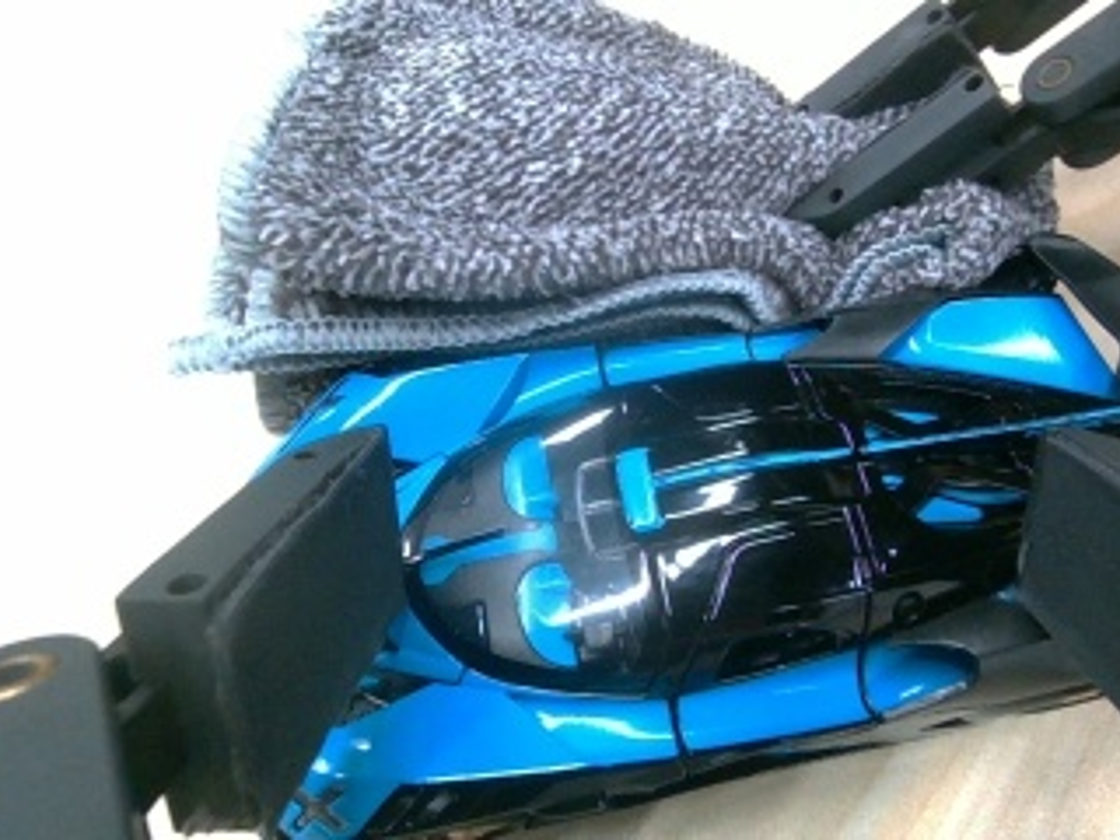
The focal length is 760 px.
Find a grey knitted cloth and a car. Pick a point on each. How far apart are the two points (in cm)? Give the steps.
Grey knitted cloth: pixel (519, 176), depth ≈ 11.9 cm
Car: pixel (712, 512), depth ≈ 9.4 cm
Difference in the image plane ≈ 5.7 cm
Depth difference = 11.9 - 9.4 = 2.5 cm
Distance = √(difference in the image plane² + depth difference²) = √(5.7² + 2.5²) = 6.2 cm
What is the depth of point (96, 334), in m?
0.15
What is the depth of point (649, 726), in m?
0.09
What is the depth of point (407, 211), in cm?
11.1
